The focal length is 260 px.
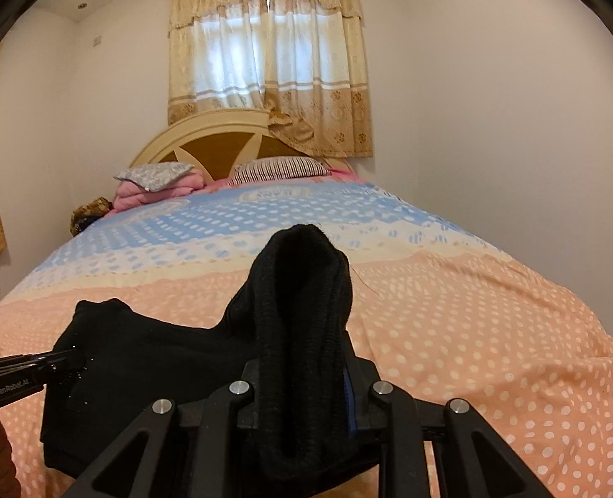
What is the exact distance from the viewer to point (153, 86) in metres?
1.44

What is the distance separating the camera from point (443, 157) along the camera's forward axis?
5.071ft

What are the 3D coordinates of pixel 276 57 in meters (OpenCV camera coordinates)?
(-0.217, -1.423, 1.511)

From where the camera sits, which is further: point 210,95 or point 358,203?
point 210,95

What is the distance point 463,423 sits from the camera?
50 mm

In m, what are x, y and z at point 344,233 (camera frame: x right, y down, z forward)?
(0.088, -0.036, 0.599)

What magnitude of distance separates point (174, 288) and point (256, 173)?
1.24 metres

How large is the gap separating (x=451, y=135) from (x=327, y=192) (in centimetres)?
106.4

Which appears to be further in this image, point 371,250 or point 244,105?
point 244,105

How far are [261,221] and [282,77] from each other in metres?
1.46

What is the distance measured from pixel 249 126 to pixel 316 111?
0.49 meters

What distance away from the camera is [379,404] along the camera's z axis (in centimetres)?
6.7

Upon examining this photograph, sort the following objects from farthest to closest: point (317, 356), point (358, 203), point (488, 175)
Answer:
point (488, 175) > point (358, 203) > point (317, 356)

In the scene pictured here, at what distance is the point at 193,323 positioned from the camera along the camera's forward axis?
0.30m

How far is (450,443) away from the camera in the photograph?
0.158ft

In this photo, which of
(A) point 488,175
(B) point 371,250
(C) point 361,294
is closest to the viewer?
(C) point 361,294

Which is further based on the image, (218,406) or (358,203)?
(358,203)

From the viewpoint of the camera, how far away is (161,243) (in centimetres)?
64.2

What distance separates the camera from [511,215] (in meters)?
1.04

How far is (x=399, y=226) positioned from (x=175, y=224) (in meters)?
0.70

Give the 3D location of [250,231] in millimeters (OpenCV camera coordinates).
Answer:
(-144, -46, 656)

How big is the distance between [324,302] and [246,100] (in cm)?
194.0

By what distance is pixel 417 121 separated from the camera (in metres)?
1.74
